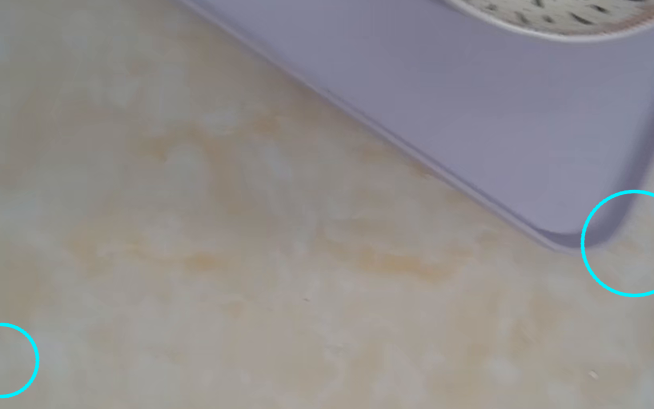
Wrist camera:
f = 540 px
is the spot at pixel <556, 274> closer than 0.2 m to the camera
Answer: no
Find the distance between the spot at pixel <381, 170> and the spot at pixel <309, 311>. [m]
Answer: around 0.074 m
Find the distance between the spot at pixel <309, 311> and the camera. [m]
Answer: around 0.251 m
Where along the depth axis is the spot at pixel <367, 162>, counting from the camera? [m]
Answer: around 0.269 m
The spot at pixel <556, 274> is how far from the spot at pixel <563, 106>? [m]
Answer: around 0.084 m
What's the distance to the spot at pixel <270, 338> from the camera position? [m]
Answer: around 0.246 m
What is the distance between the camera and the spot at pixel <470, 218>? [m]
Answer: around 0.269 m
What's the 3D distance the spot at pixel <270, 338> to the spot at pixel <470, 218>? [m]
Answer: around 0.113 m
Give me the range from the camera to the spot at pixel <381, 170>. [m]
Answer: around 0.268 m
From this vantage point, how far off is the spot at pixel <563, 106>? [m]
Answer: around 0.287 m
